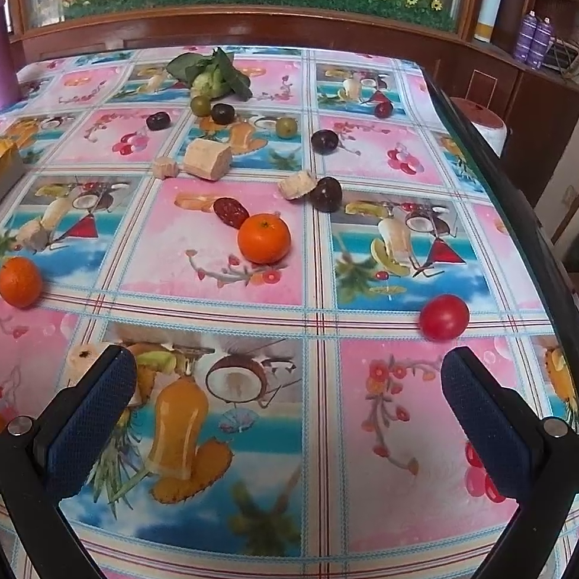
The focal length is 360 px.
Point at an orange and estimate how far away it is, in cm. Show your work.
Location: (264, 233)
Endpoints: (237, 239), (290, 239)
Size in the image = 290 - 237 = 53 px
Physical size: about 3.5 cm
Distance = focal length * physical size / size in the image = 360 * 3.5 / 53 = 23.8 cm
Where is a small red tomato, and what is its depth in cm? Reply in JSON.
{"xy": [445, 316], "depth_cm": 20.3}
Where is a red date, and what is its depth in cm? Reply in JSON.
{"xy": [228, 209], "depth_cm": 26.8}
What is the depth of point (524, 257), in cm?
27.7
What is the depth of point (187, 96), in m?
0.449
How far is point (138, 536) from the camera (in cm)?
12.0
